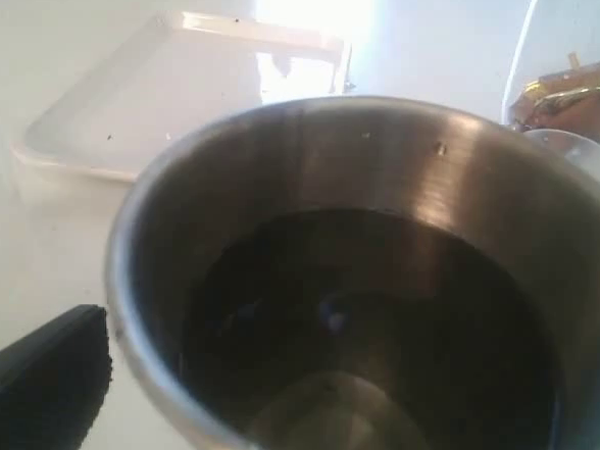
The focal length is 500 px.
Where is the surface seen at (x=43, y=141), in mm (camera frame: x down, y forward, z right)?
(-51, 306, -156)

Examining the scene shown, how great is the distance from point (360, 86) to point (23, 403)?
0.35 m

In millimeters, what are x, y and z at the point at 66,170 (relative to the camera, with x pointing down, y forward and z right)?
(-31, 288, -133)

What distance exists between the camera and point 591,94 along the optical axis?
0.29m

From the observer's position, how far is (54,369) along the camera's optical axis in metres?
0.10

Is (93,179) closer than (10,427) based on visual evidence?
No

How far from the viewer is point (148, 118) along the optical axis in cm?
33.6

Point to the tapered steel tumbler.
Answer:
(405,171)

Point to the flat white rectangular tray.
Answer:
(181, 90)

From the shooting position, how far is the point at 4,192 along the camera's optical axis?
0.27m

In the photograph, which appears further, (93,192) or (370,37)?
(370,37)

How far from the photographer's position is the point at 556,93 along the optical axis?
294mm

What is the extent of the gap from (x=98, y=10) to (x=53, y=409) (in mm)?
475

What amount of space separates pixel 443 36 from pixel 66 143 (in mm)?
360

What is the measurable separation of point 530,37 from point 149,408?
0.915 ft

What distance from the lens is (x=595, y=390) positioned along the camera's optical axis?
8.9 cm

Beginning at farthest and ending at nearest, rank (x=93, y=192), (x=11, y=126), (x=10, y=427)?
(x=11, y=126) → (x=93, y=192) → (x=10, y=427)

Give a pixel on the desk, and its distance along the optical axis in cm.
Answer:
[23,247], 24.4 cm

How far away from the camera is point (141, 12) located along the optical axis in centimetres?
48.3

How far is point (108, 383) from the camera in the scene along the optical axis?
0.400ft
